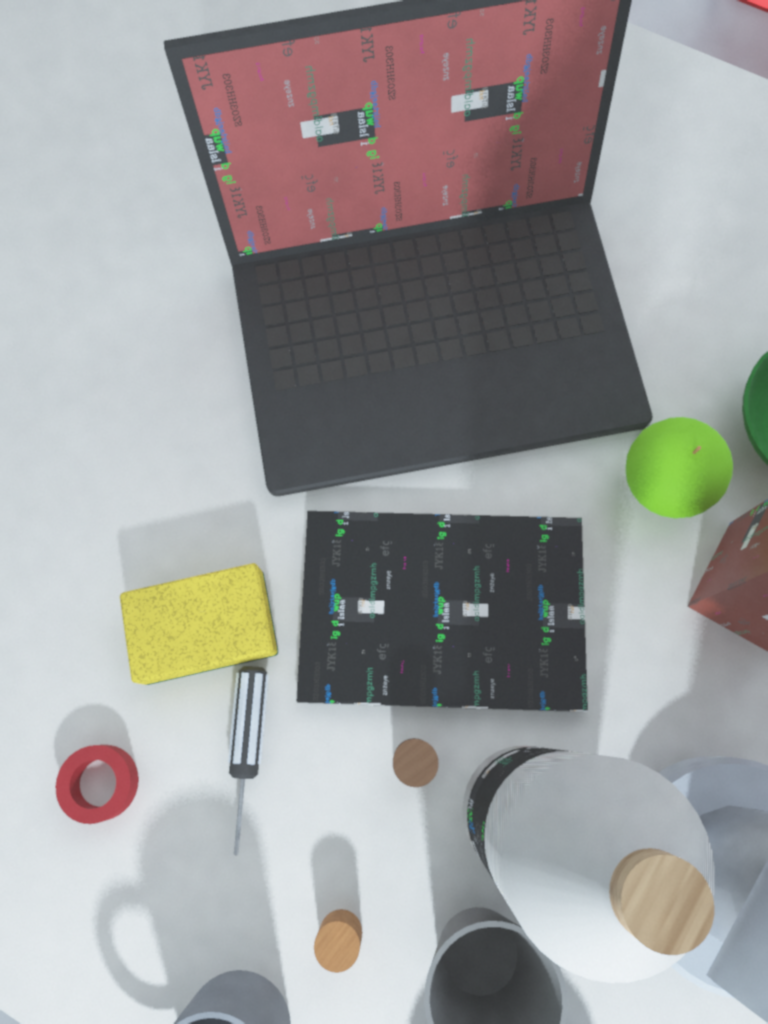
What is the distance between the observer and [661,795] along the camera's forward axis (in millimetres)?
331

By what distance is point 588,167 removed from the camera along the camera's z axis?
644 millimetres

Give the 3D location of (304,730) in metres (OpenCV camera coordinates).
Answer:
(-0.057, 0.156, 0.582)

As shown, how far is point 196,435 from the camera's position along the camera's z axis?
25.26 inches

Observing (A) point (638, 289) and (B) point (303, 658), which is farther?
(A) point (638, 289)

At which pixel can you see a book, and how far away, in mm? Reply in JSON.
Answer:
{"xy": [443, 611], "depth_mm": 589}

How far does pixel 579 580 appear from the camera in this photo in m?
0.593

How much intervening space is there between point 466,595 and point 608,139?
0.421 metres

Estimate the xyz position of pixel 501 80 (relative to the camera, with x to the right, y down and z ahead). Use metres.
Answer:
(0.081, -0.298, 0.564)

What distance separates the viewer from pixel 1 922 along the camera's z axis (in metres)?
0.554

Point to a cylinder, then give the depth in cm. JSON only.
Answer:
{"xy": [338, 941], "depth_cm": 51.3}

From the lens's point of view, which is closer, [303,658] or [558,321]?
[303,658]

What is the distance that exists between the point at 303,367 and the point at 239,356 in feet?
0.189

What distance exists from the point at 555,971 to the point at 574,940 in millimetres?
169

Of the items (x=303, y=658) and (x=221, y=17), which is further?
(x=221, y=17)

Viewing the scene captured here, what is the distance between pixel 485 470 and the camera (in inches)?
24.78

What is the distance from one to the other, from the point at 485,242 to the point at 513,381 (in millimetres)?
124

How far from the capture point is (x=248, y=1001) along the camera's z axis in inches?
19.34

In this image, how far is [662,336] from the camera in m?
0.655
